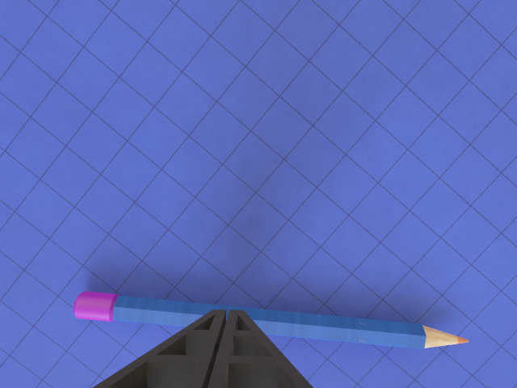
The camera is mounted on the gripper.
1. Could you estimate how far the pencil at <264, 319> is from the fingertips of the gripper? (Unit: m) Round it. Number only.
0.01
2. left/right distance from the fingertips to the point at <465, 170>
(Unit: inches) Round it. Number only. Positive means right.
3
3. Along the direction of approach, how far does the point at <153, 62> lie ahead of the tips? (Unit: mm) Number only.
12
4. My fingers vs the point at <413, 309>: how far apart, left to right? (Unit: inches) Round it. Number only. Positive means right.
2
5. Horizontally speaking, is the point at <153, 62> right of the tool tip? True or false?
false
